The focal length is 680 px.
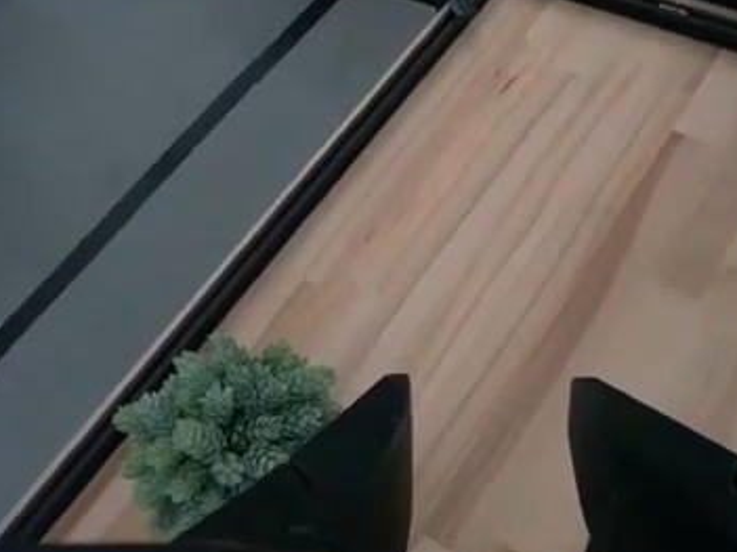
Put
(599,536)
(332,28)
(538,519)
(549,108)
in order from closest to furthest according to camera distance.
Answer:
(599,536)
(538,519)
(549,108)
(332,28)

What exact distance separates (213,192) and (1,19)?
1.21 meters

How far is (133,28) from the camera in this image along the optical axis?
2.28 m

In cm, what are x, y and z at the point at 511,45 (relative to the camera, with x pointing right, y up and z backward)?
(15.6, 24.9, -73.0)

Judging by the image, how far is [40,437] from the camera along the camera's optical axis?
1600 millimetres

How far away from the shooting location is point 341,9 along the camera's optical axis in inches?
83.85

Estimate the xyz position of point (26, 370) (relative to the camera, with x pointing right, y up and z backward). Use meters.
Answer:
(-0.819, -0.229, -1.703)

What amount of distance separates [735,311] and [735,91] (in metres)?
0.25

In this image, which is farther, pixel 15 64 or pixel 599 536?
pixel 15 64

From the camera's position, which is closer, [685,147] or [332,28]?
[685,147]

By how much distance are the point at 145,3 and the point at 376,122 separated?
6.368 feet

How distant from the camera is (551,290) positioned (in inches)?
22.27

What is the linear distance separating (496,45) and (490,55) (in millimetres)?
18

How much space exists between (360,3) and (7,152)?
3.748 feet

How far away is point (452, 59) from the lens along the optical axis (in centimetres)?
73.4

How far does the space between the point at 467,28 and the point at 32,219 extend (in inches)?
62.05

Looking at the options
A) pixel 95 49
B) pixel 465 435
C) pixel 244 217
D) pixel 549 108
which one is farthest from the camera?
pixel 95 49

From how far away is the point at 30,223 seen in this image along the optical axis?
1.94 m

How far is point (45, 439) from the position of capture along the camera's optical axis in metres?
1.59

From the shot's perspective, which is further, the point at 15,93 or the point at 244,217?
the point at 15,93

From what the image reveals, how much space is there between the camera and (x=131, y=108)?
82.41 inches

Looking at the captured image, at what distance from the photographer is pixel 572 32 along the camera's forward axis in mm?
720

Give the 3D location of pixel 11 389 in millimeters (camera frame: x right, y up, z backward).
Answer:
(-845, -272, -1684)
